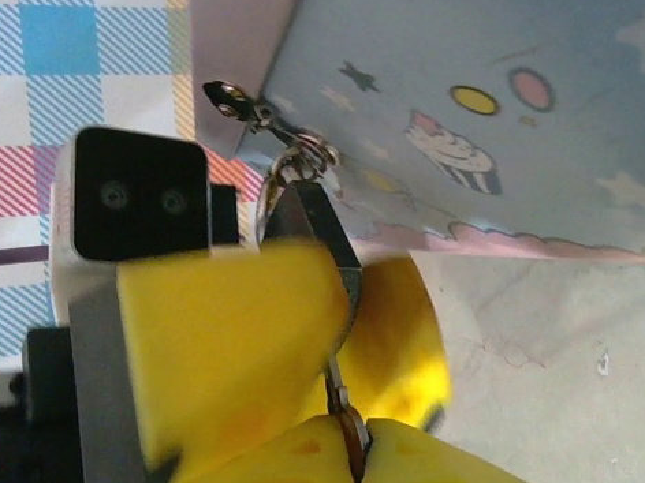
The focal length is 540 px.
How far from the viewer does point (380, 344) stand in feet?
0.33

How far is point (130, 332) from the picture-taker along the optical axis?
0.291ft

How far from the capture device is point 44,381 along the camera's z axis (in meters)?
0.13

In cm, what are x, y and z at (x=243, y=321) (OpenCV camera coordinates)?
(-1.2, 1.3, 8.5)

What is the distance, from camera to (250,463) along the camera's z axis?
0.07 metres

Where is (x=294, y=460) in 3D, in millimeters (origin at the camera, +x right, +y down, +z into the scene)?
(-4, 31, 76)

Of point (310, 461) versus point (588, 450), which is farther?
point (588, 450)

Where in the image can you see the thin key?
(342, 397)

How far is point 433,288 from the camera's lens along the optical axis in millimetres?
334

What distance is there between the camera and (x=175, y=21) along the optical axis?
0.72 metres

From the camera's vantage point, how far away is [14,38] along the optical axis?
679mm

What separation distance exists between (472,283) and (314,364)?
213mm

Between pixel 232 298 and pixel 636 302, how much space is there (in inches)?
5.80

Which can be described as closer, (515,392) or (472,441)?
(515,392)

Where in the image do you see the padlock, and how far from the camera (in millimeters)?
[320, 233], 98 millimeters

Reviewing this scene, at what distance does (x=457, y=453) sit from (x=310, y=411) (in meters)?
0.03

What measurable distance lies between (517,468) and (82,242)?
0.721 ft

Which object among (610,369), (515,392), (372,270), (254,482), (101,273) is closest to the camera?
(254,482)

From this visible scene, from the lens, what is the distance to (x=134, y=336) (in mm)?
88
